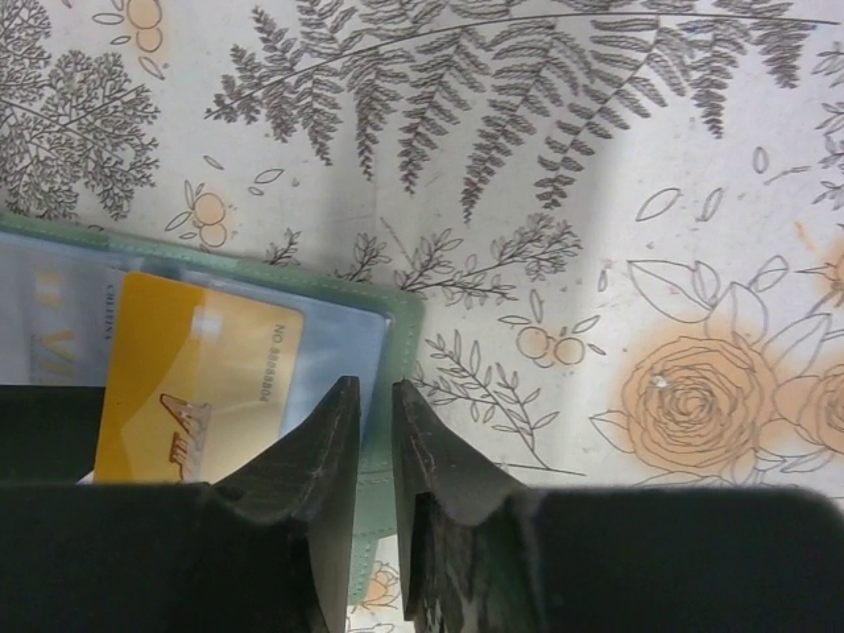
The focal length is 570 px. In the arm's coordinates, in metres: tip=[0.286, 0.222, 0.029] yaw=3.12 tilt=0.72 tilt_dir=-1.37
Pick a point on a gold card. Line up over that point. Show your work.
Gold card: at (206, 342)
Going straight down, the gripper lands at: (389, 371)
Error right in the picture ≈ -0.053 m
Error up in the picture ≈ 0.009 m
Picture right, in the arm's axes = (cos(yaw), sin(yaw)) = (cos(3.12), sin(3.12)) = (-1.000, 0.022)
Picture up, in the arm's axes = (-sin(yaw), cos(yaw)) = (-0.022, -1.000)
Move = error right × picture right + error up × picture up = -0.053 × (-1.000, 0.022) + 0.009 × (-0.022, -1.000) = (0.053, -0.010) m
Target = tip + move = (0.286, 0.222) + (0.053, -0.010) = (0.339, 0.212) m
Distance to move = √(0.053² + (-0.010)²) = 0.054 m
Lined up already (within 0.02 m)? 0.054 ≥ 0.02, so no
